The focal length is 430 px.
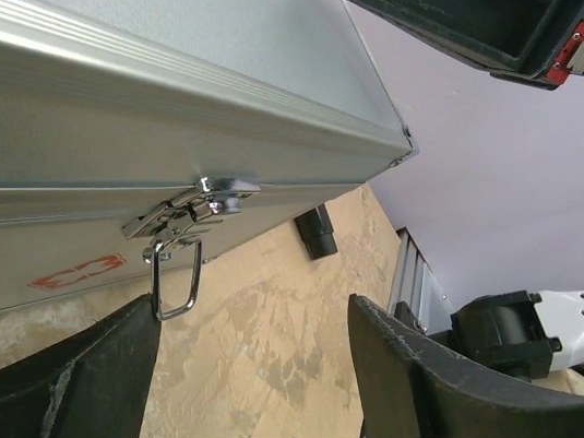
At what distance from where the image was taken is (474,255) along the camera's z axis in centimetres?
71.7

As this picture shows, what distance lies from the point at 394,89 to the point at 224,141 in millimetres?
596

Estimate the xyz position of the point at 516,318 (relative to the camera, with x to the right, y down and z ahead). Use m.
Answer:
(0.214, 0.095, 0.406)

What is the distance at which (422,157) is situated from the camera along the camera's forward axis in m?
0.678

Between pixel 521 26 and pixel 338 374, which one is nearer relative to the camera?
pixel 521 26

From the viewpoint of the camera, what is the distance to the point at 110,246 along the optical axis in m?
0.152

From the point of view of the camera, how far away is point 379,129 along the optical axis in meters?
0.173

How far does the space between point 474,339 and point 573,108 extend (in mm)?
382

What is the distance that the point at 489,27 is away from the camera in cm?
16.5

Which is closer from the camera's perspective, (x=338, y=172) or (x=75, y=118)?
(x=75, y=118)

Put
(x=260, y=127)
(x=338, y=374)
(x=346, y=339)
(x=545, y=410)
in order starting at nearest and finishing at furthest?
(x=545, y=410), (x=260, y=127), (x=338, y=374), (x=346, y=339)

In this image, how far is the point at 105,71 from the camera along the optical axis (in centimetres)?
6.5

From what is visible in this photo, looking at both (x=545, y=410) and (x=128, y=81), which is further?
(x=128, y=81)

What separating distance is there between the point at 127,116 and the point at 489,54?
0.140m

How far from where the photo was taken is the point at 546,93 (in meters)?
0.596

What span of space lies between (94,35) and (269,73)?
0.055 metres

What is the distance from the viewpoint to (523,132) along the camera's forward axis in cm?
62.4

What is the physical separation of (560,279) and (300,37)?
2.326 feet

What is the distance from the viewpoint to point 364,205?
62.7 cm

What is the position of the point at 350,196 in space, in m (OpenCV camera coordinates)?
(0.081, -0.031, 0.597)

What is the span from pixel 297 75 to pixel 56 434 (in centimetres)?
10.8

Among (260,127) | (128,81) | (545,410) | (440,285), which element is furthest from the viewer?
(440,285)

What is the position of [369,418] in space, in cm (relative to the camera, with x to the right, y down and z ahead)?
(2.2, 5.7, 12.0)
